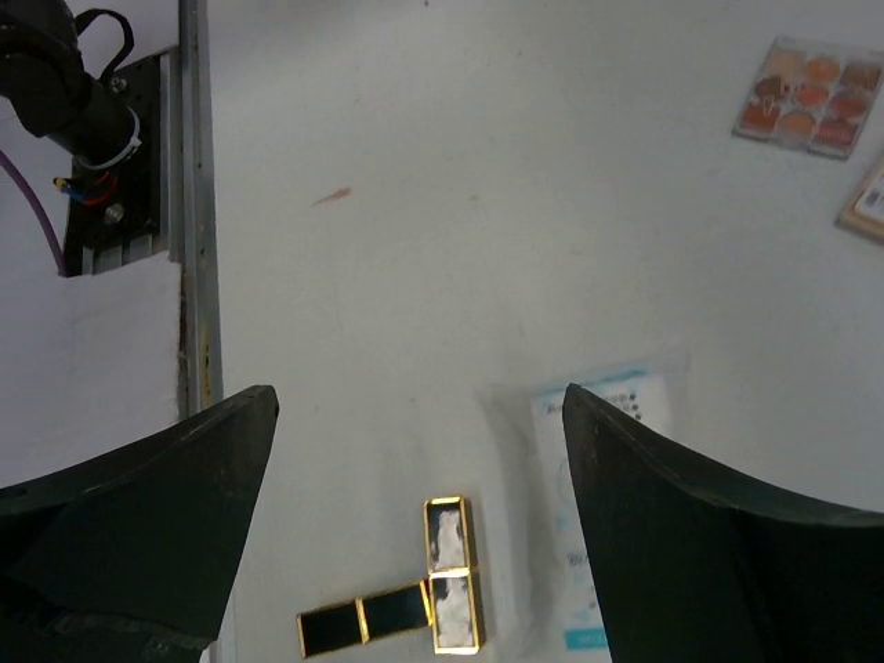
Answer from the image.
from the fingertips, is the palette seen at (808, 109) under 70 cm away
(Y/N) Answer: Y
